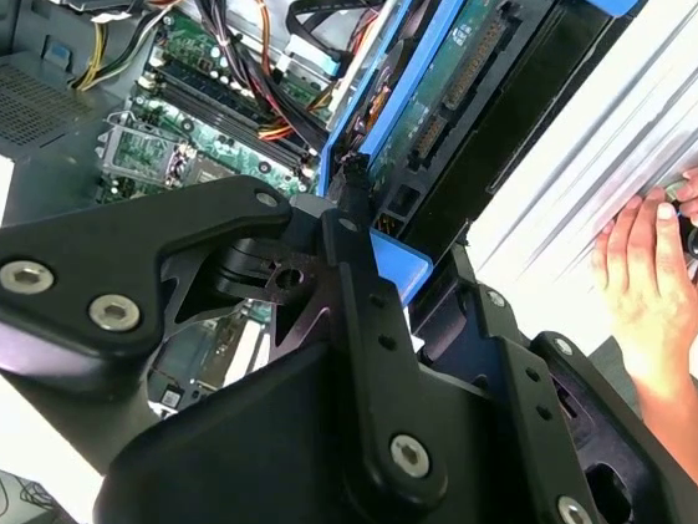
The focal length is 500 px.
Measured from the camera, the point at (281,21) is 40 cm away.
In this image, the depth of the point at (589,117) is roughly 42 cm.
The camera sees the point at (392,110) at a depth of 15 cm.
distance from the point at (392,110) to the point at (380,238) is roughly 5 cm
